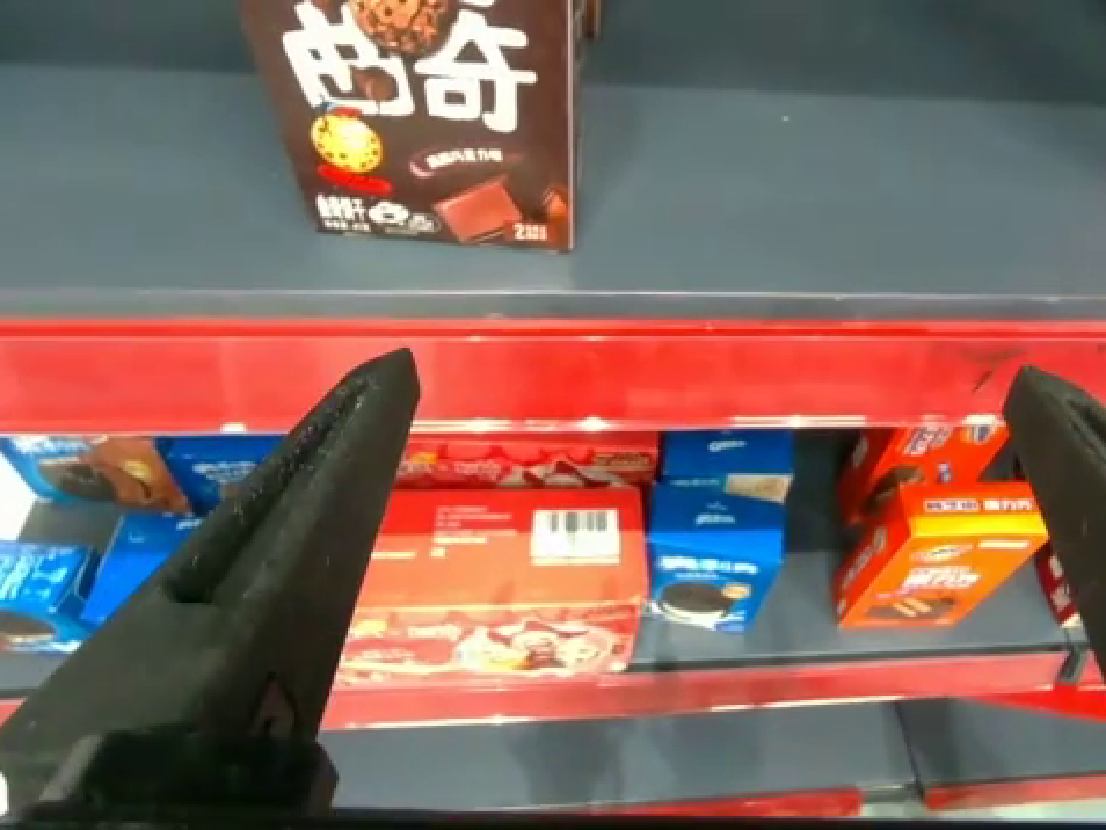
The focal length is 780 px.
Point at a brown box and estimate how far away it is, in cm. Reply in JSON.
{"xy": [411, 117], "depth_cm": 22.2}
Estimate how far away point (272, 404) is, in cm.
26.0
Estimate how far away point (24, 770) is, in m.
0.064
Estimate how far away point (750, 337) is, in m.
0.259
